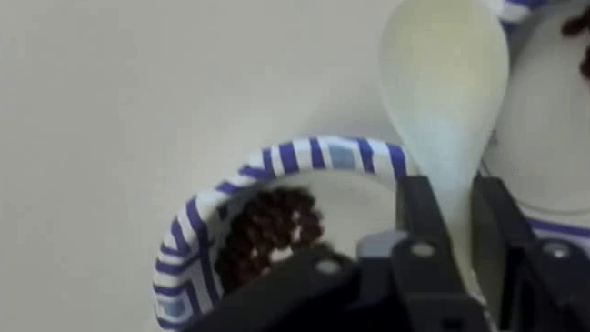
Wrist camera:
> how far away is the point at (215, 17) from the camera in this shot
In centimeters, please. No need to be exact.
28 centimeters
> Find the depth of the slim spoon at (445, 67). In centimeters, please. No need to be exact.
19 centimeters
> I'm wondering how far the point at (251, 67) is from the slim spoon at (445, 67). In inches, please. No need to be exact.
5 inches
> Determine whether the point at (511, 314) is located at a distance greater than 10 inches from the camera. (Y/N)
N
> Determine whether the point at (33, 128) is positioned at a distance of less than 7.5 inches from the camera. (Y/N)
N
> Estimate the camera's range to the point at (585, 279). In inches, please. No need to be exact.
5 inches
